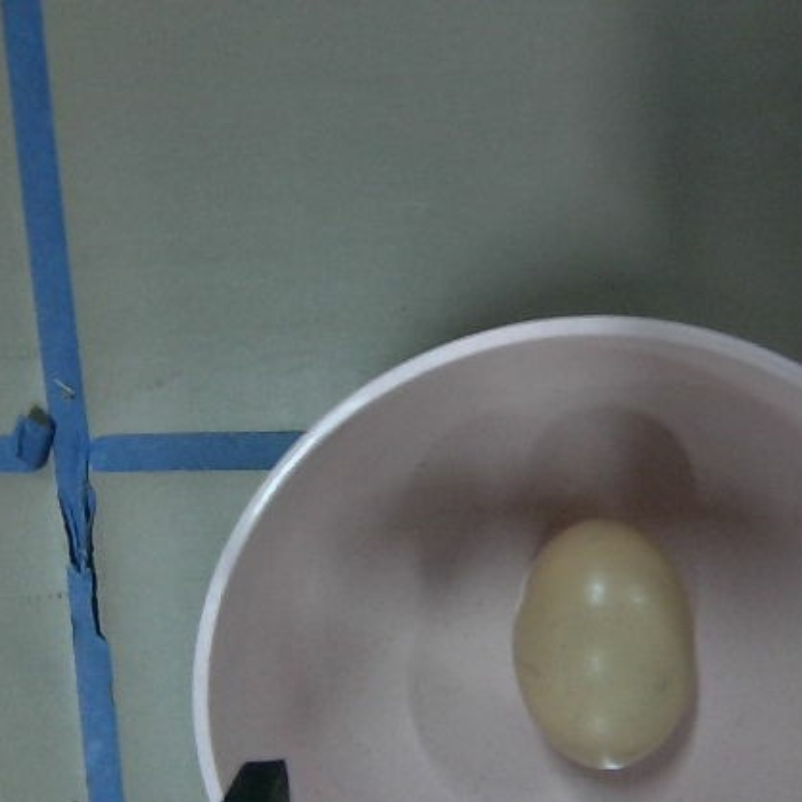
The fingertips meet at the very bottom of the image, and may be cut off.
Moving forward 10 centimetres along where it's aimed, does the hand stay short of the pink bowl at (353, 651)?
No.
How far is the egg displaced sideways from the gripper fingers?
1.5 centimetres right.
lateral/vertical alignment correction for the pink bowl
4.4 centimetres left / 0.6 centimetres up.
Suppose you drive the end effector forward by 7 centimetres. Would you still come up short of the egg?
No.
